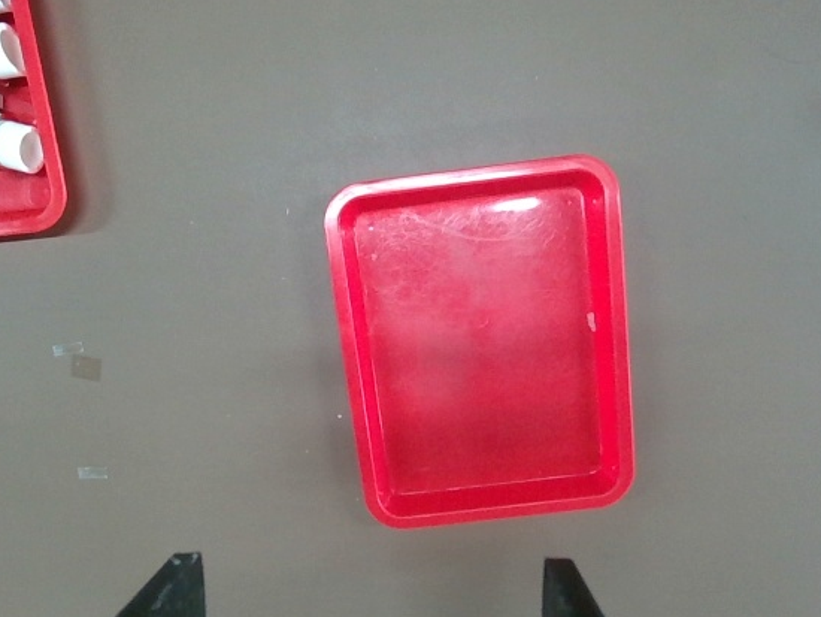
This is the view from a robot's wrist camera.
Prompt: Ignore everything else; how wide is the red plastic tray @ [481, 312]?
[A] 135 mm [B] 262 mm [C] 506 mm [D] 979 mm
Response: [B]

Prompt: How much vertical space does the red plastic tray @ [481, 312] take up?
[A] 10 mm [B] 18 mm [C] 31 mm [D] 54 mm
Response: [C]

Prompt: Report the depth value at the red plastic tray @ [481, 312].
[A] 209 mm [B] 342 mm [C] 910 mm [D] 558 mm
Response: [D]

